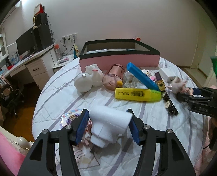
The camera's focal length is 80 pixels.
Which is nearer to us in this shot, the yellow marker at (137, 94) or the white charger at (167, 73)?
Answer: yellow marker
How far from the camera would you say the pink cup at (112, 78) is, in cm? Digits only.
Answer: 17.3
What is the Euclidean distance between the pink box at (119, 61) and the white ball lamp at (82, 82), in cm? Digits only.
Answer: 13.5
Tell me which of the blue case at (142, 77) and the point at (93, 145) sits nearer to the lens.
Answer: point at (93, 145)
